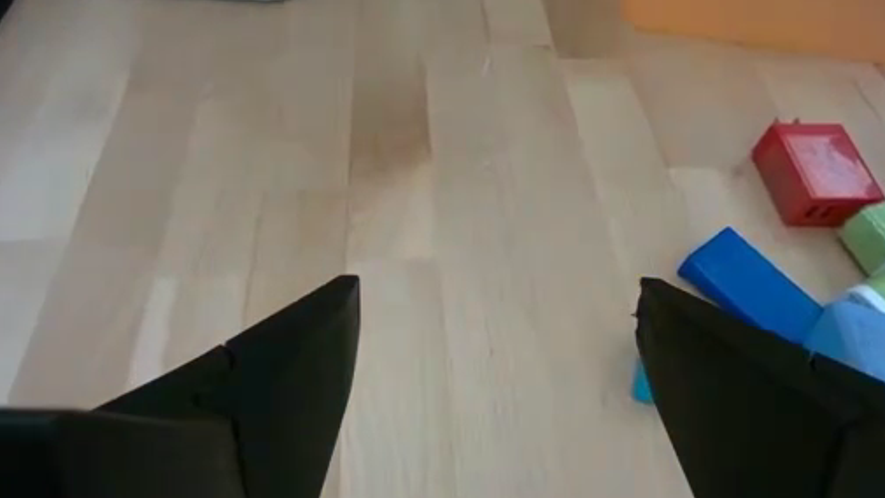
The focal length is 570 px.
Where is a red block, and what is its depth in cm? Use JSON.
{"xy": [819, 172], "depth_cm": 30.7}
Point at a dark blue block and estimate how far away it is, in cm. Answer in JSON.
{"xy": [749, 284], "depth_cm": 27.6}
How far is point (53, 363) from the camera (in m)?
0.25
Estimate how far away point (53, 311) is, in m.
0.26
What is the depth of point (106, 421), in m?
0.04
